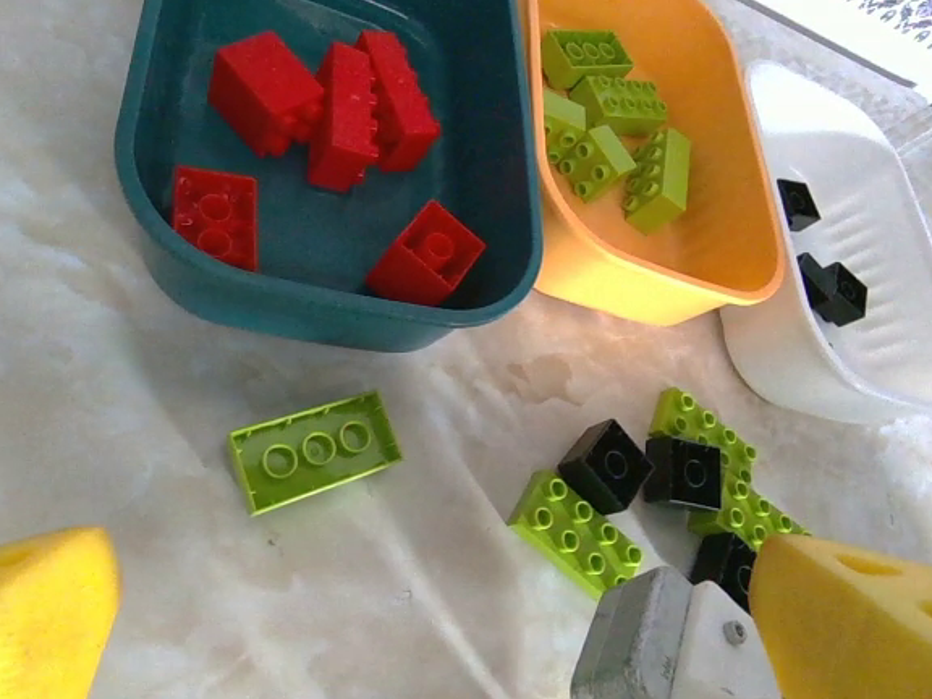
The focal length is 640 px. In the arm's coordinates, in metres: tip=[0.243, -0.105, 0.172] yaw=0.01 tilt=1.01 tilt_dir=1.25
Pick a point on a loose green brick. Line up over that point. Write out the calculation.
Loose green brick: at (314, 449)
Spot straight below the gripper: (223, 614)
Gap right in the picture ≈ 0.024 m
Gap up in the picture ≈ 0.061 m
Picture right, in the arm's axes = (cos(yaw), sin(yaw)) = (cos(0.01), sin(0.01)) = (1.000, 0.010)
Picture up, in the arm's axes = (-sin(yaw), cos(yaw)) = (-0.010, 1.000)
Move = gap right · picture right + gap up · picture up = 0.024 · (1.000, 0.010) + 0.061 · (-0.010, 1.000) = (0.023, 0.061) m
Target = tip + move = (0.243, -0.105) + (0.023, 0.061) = (0.266, -0.044) m
Length of the move = √(0.023² + 0.061²) = 0.065 m
Lined up before moving (within 0.02 m)? 0.065 ≥ 0.02, so no
